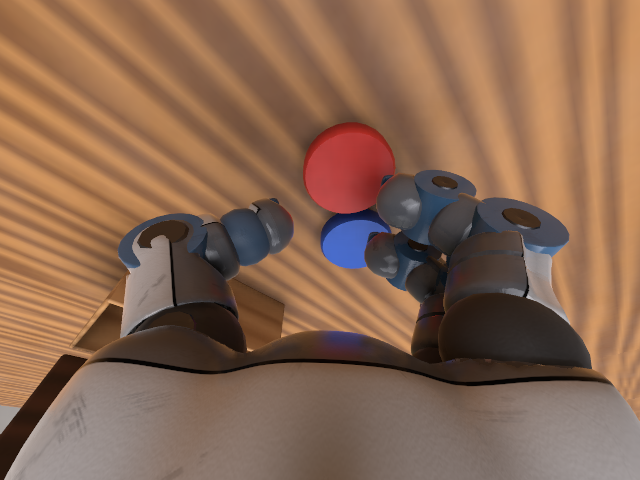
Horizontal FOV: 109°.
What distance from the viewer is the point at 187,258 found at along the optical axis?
0.069 meters

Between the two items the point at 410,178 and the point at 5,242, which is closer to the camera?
the point at 410,178

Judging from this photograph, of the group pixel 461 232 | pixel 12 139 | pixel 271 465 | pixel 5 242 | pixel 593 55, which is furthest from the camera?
pixel 5 242

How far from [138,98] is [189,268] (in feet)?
0.298

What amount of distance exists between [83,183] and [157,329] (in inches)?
5.60

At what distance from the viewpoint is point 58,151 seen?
4.67 inches

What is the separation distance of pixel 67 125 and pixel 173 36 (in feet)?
0.236

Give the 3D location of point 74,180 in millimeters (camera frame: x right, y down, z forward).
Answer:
(-138, -34, 130)

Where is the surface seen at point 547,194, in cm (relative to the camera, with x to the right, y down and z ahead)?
(13.6, -2.7, 13.8)

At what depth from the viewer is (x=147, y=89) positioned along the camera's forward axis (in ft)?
0.329

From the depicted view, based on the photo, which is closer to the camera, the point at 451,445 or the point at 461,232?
the point at 451,445

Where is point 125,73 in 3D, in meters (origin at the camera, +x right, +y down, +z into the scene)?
(-0.081, -0.070, 0.096)

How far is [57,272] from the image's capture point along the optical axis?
185 millimetres

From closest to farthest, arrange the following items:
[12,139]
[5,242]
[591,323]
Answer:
[12,139] → [5,242] → [591,323]

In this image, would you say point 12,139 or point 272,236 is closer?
point 272,236

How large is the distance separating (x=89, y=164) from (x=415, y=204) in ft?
0.542

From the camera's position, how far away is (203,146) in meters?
0.117

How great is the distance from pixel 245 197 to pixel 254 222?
0.057 m

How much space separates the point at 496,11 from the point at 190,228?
13.5cm

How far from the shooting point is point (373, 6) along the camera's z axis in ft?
0.273

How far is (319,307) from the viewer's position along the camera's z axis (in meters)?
0.224

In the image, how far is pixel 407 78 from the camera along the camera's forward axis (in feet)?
0.322

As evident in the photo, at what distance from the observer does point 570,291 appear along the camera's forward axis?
20.8 centimetres
